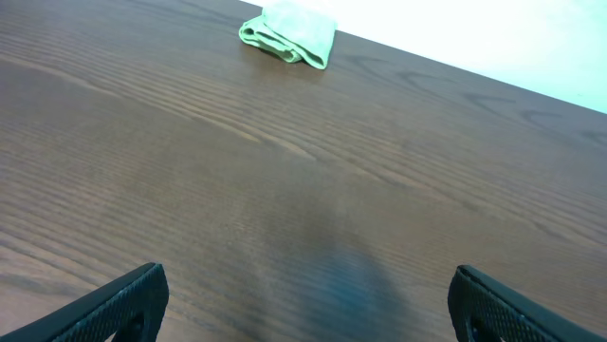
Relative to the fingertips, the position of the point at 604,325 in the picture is lower.
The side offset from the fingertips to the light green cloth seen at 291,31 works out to 21 millimeters left.
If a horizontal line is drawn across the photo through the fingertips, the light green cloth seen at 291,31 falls above it.
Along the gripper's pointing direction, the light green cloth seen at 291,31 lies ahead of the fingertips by 409 millimeters.
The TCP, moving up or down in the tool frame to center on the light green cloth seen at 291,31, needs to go 58 millimeters up.
